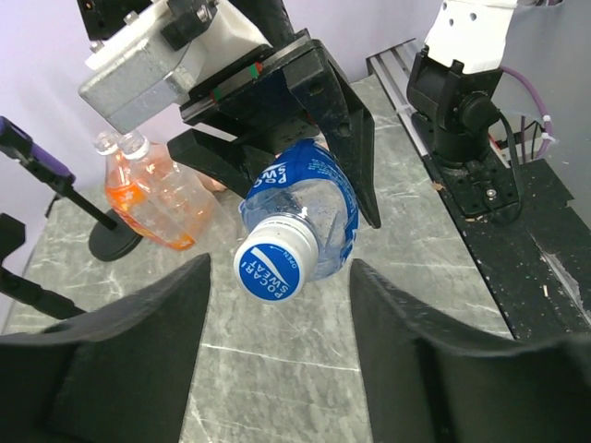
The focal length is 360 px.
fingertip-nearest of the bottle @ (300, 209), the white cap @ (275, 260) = the white cap
